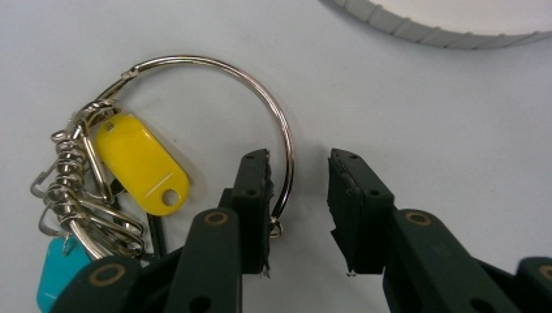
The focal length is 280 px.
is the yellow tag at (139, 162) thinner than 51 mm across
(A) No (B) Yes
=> (B)
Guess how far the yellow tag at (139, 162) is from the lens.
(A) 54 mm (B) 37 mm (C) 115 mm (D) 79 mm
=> (C)
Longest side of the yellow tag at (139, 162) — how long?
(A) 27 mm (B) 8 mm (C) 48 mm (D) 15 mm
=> (C)
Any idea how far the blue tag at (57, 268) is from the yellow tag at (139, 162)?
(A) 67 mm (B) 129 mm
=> (A)
